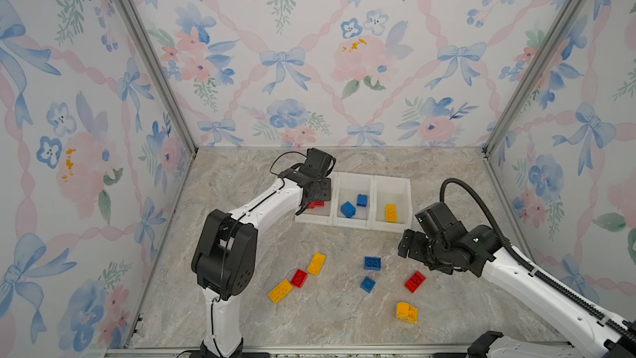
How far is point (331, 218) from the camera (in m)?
0.976
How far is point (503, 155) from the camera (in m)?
1.190
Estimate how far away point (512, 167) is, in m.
1.128
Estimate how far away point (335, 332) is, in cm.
81.3
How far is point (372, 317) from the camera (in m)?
0.839
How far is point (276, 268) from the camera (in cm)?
92.7
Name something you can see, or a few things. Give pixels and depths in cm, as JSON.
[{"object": "blue flat lego brick", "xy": [371, 263], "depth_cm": 91.4}, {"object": "yellow curved lego brick", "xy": [391, 211], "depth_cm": 102.7}, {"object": "yellow lego brick", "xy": [316, 264], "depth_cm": 91.1}, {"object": "white middle plastic bin", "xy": [354, 193], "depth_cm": 108.8}, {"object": "yellow arched lego brick", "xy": [404, 311], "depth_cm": 80.7}, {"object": "small blue lego cube", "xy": [368, 284], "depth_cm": 87.3}]
